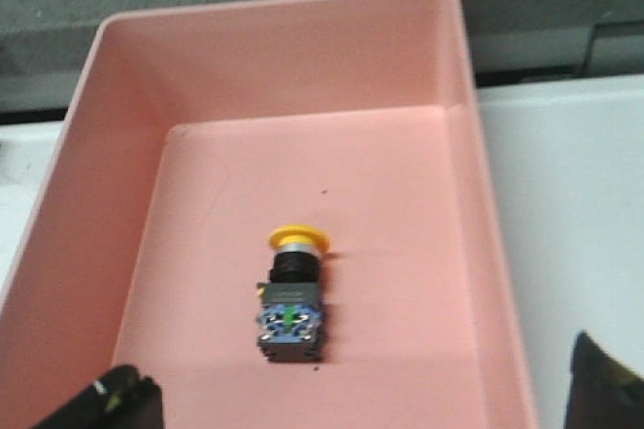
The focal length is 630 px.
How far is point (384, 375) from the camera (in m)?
0.355
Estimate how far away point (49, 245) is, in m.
0.335
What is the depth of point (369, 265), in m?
0.403
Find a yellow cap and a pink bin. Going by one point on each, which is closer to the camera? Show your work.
Yellow cap: at (292, 234), depth ≈ 38.2 cm
Pink bin: at (226, 122), depth ≈ 49.3 cm
Compare the depths: 38.2 < 49.3
Closer: yellow cap
